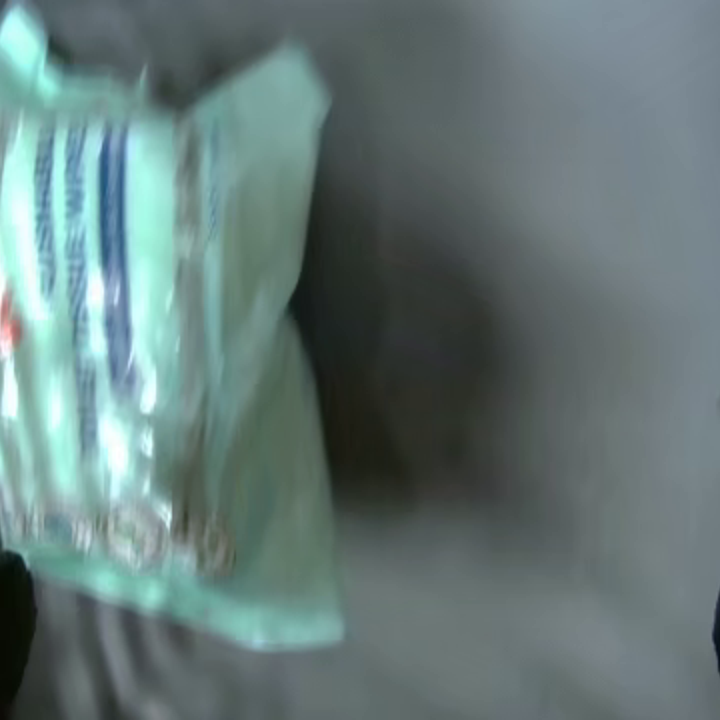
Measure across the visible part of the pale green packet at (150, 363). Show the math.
True size ≈ 10.8 cm
Edge pixels: (142, 83), (158, 614)
Size in pixels = √((158 − 142)² + (614 − 83)²) = 531 px
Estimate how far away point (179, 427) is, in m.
0.118
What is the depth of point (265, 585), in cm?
12.6
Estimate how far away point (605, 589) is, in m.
0.160
